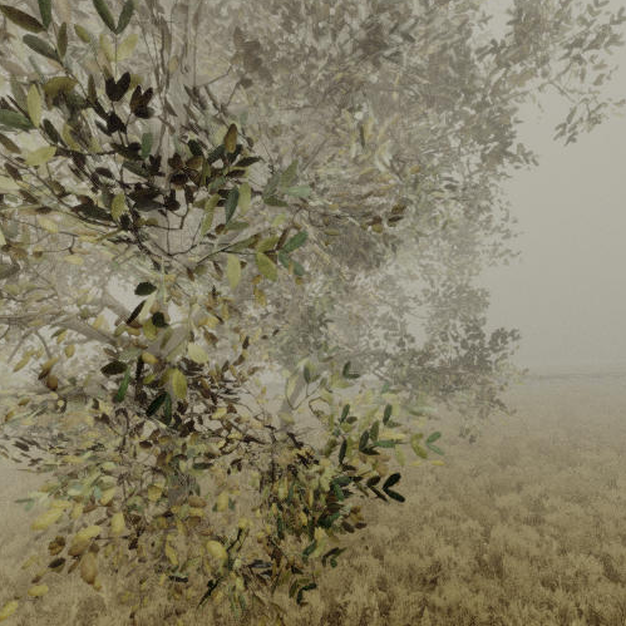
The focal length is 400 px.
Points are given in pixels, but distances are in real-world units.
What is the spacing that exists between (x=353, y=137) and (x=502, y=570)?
23.2 ft

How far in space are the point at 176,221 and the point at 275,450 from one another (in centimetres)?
671

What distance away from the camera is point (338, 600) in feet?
17.8

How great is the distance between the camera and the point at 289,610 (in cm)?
524

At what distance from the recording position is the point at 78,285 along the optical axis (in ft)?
31.1

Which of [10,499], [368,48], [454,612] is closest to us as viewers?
[368,48]

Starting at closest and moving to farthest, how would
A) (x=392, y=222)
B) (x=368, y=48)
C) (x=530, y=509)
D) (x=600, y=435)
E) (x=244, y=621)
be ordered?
(x=392, y=222) < (x=368, y=48) < (x=244, y=621) < (x=530, y=509) < (x=600, y=435)

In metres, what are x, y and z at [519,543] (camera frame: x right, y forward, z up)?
(3.37, 6.57, -3.77)

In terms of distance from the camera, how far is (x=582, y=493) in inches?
346

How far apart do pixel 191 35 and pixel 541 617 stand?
1033 cm

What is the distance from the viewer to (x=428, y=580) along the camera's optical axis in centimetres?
598

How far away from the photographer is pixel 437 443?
1294 centimetres

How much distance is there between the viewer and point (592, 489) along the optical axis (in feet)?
30.1

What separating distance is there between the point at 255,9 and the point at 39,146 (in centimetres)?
379

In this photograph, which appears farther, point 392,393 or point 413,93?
point 413,93

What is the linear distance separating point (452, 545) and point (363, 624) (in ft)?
6.74

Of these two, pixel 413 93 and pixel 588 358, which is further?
pixel 588 358

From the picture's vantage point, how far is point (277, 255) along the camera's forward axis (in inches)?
73.0

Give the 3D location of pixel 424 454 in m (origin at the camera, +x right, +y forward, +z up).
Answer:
(0.86, 3.11, -1.10)

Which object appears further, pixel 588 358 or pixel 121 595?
pixel 588 358

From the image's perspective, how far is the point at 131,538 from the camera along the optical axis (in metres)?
4.19

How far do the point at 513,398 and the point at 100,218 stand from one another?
2343cm
